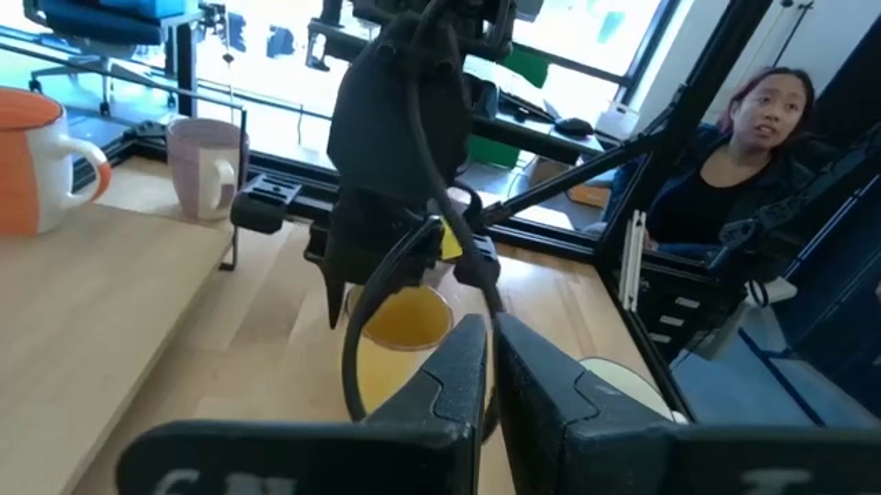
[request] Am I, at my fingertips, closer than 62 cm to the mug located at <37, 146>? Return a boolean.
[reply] true
